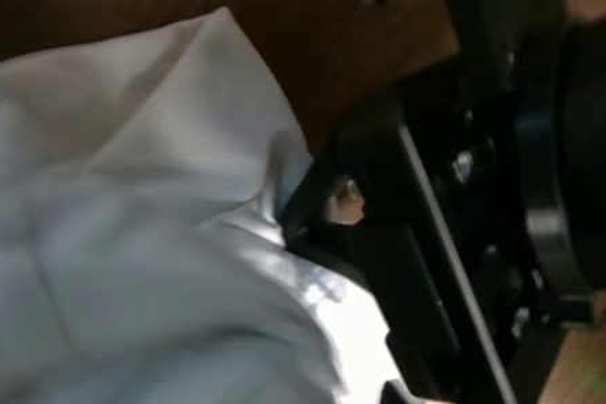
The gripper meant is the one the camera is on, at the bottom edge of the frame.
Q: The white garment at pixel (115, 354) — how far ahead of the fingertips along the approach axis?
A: 0.050m forward.
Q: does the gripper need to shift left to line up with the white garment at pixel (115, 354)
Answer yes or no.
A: Yes.
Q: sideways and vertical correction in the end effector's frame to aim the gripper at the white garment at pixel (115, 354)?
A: 0.075m left / 0.029m down.
